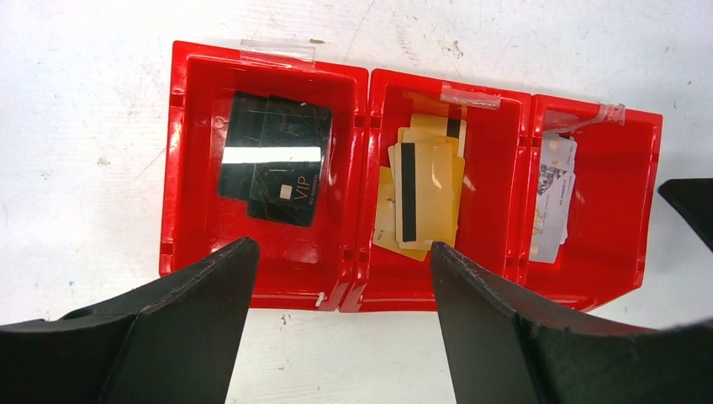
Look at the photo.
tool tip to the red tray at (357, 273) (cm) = 9.8
